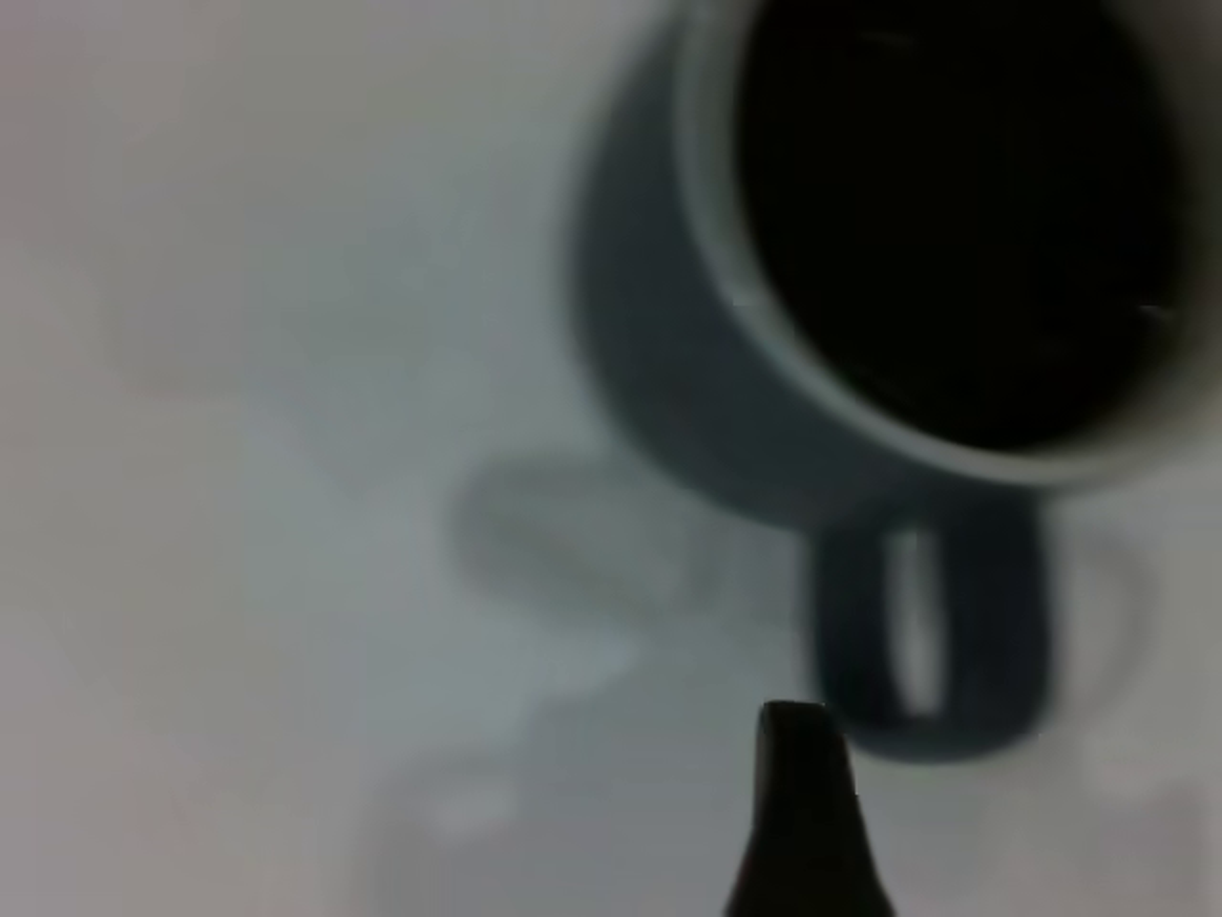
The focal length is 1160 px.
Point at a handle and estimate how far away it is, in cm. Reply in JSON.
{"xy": [990, 545], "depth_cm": 23.0}
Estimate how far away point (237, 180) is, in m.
0.22
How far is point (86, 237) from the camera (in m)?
0.22
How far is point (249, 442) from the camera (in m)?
0.22
